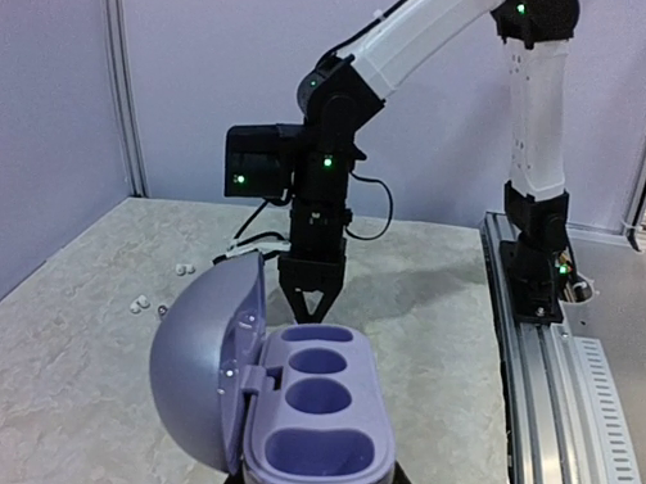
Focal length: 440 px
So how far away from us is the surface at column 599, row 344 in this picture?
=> approximately 46.5 cm
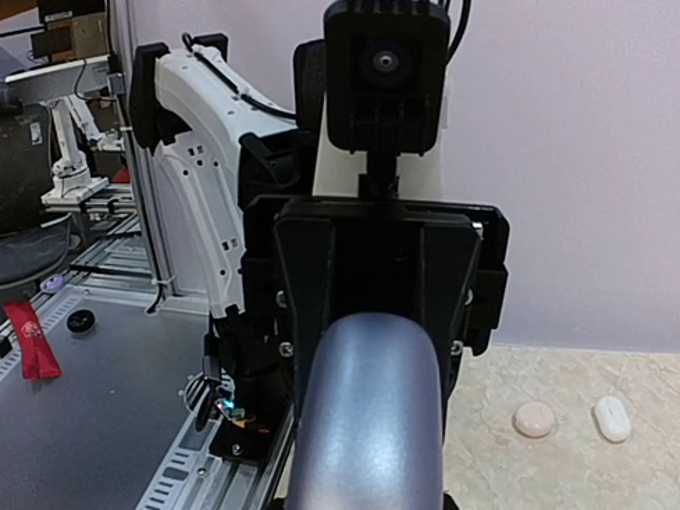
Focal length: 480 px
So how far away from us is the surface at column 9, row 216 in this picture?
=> approximately 183.2 cm
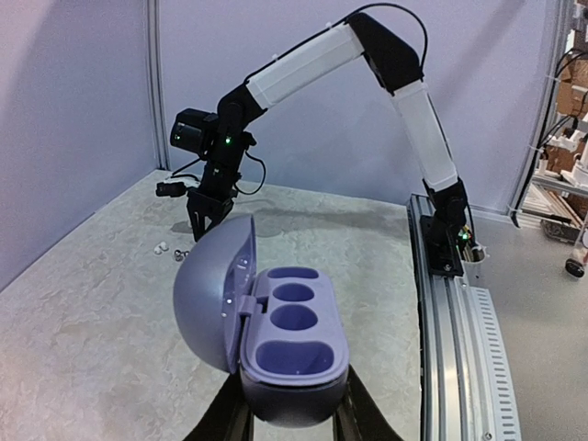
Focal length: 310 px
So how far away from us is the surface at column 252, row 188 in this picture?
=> approximately 76.7 cm
